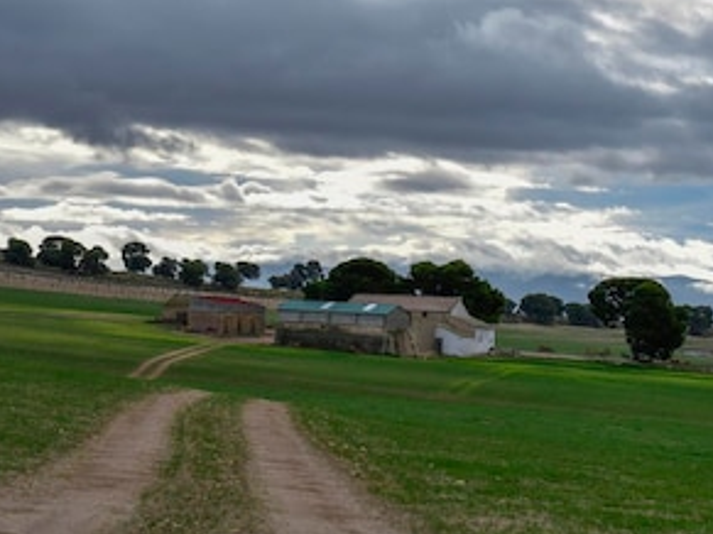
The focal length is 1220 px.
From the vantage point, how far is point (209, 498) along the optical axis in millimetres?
29905

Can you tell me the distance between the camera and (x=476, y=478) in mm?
39275

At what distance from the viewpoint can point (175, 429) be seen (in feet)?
156

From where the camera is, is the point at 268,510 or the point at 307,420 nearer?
the point at 268,510

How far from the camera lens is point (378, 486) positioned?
116 ft

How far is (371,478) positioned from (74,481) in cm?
930

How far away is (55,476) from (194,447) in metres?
9.33

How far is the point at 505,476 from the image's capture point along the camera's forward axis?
41.0m

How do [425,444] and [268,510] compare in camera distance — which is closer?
[268,510]

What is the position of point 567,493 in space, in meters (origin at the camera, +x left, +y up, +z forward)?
(-6.21, -6.73, 37.78)

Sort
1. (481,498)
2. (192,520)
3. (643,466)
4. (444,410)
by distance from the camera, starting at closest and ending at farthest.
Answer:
1. (192,520)
2. (481,498)
3. (643,466)
4. (444,410)

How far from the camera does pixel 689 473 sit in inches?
1925

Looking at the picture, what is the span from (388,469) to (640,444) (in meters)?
25.7

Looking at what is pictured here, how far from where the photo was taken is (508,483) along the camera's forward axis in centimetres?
3881

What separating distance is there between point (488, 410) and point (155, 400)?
2580 cm

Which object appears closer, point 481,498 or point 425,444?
point 481,498

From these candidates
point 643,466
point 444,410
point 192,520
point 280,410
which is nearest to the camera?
point 192,520

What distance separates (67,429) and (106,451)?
5.86 metres

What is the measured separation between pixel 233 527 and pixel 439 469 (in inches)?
641

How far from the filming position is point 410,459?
4369cm

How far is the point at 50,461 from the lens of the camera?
35500 millimetres

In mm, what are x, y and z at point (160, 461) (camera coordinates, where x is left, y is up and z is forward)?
(5964, -5915, 37079)

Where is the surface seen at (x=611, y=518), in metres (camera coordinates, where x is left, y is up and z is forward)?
(-6.49, -6.44, 32.78)
